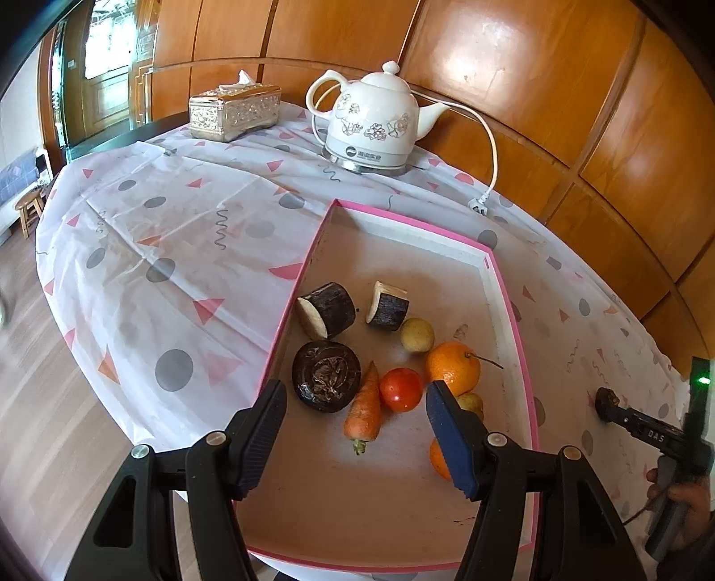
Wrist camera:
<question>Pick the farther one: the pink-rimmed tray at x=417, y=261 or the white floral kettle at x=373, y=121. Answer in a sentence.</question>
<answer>For the pink-rimmed tray at x=417, y=261 versus the white floral kettle at x=373, y=121, the deeper object is the white floral kettle.</answer>
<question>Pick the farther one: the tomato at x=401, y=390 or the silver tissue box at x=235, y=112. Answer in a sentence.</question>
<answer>For the tomato at x=401, y=390 versus the silver tissue box at x=235, y=112, the deeper object is the silver tissue box.</answer>
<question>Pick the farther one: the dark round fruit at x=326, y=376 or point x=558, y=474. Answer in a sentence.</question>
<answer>For the dark round fruit at x=326, y=376 versus point x=558, y=474, the deeper object is the dark round fruit at x=326, y=376.</answer>
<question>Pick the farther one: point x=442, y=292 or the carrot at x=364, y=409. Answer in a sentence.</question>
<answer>For point x=442, y=292 versus the carrot at x=364, y=409, the deeper object is point x=442, y=292.</answer>
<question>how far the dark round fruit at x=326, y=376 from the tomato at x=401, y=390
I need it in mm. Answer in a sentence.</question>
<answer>Between the dark round fruit at x=326, y=376 and the tomato at x=401, y=390, the distance is 46 millimetres.</answer>
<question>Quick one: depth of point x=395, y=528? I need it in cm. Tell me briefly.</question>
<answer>The depth of point x=395, y=528 is 12.5 centimetres.</answer>
